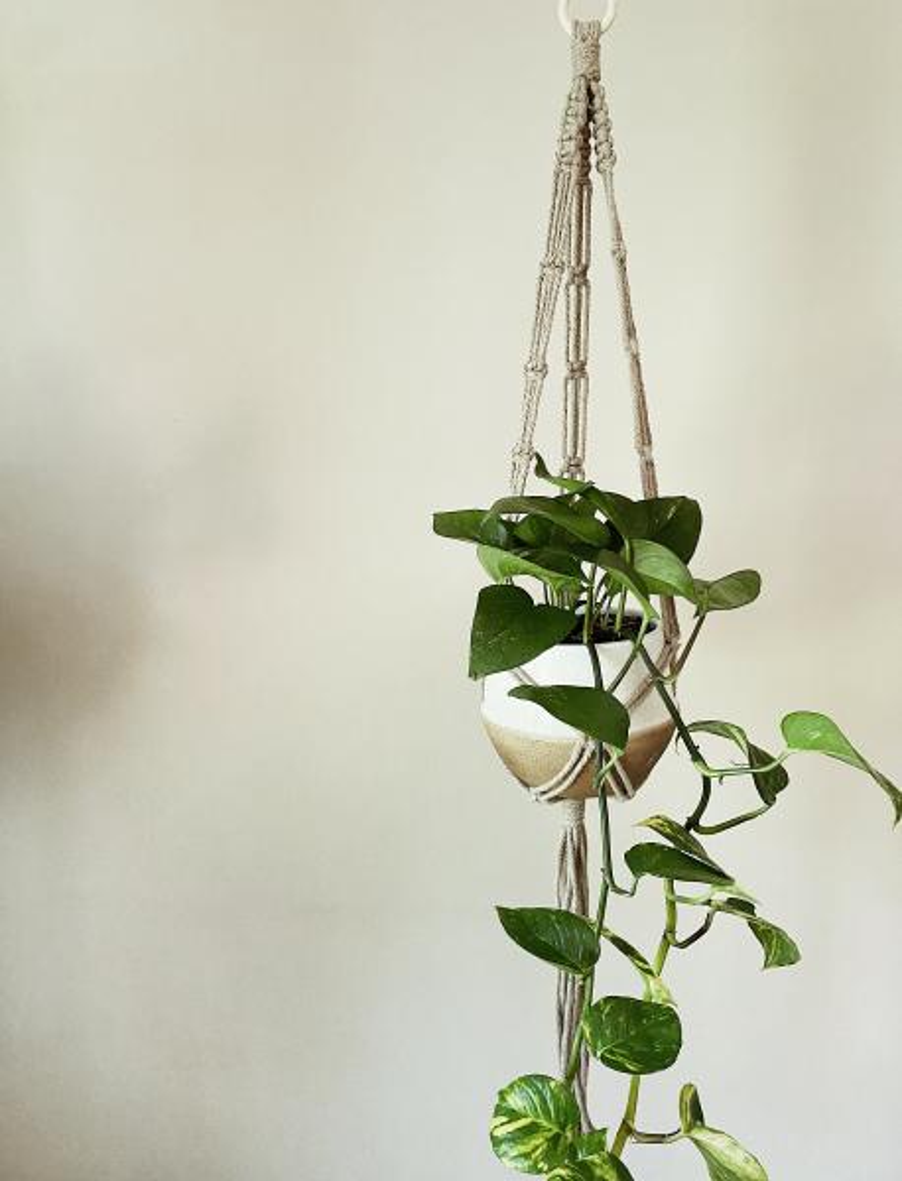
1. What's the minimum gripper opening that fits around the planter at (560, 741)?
roughly 0.5 ft
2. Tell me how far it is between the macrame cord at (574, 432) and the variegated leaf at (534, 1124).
roughly 1.9 ft
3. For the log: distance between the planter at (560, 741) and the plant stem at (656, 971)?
roughly 0.6 ft
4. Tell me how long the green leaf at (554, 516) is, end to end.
roughly 0.3 ft
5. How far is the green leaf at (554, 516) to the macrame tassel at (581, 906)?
roughly 1.3 ft
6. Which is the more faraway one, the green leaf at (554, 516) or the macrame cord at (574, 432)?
the macrame cord
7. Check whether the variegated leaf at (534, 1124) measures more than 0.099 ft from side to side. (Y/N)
Y
